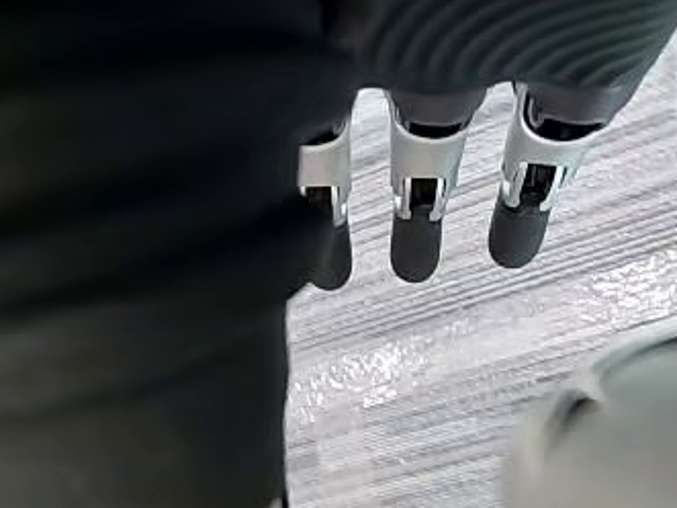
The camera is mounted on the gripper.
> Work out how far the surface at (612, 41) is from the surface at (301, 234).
6.1cm
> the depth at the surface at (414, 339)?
51.9cm
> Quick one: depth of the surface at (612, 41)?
9.4cm
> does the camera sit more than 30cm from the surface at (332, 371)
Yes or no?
Yes
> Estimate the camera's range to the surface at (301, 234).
6.4cm
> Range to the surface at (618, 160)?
49.8cm
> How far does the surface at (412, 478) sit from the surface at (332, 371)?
11.5cm
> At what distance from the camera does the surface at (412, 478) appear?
48.9cm
